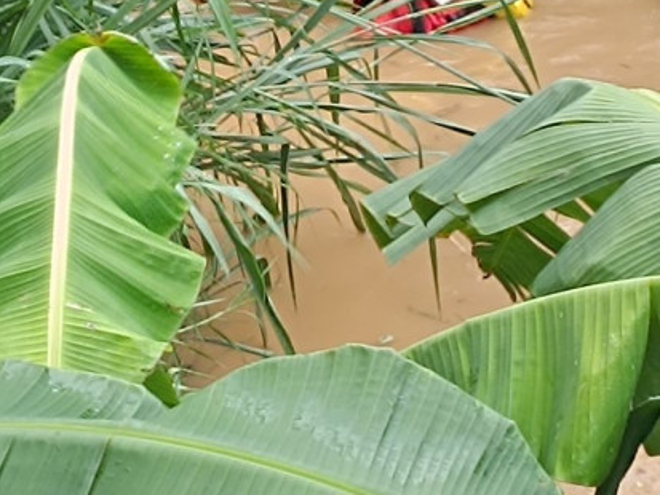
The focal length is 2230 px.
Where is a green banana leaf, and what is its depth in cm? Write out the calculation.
Pixel: (74, 216)
Edge pixels: (51, 366), (109, 34)
Span in the image = sqrt((109 - 51)^2 + (366 - 34)^2) = 337 px
Physical span: about 66.8 cm
Distance from the camera = focal length * physical span / span in the image = 2230 * 66.8 / 337 = 442.0 cm
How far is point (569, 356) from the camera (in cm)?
433.0
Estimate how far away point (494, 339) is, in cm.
435.7
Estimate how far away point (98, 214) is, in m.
4.41
